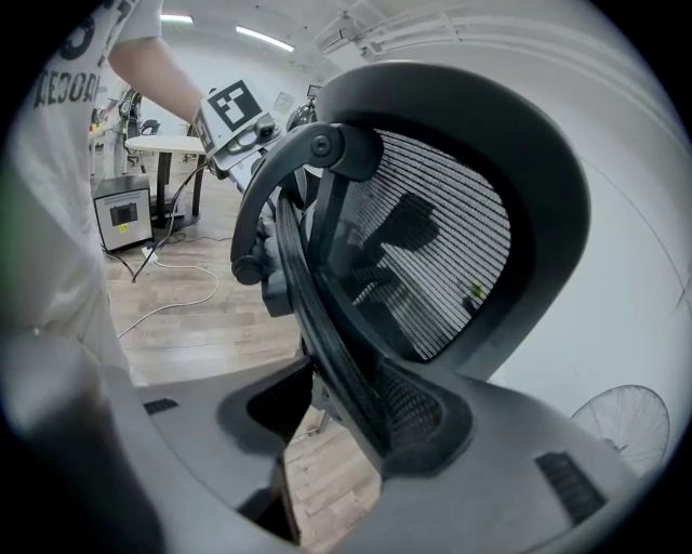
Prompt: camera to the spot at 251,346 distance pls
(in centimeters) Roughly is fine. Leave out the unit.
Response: 83

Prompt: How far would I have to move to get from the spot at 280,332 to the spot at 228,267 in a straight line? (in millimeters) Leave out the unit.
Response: 672

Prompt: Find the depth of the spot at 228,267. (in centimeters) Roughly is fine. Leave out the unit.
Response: 111

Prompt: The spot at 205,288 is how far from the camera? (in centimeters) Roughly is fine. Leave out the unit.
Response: 90

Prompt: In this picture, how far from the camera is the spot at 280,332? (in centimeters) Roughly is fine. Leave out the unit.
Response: 99

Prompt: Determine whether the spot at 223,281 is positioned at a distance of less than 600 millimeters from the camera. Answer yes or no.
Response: No

